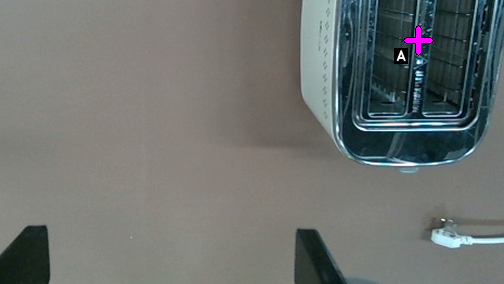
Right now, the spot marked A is 323 millimeters from the gripper tips.
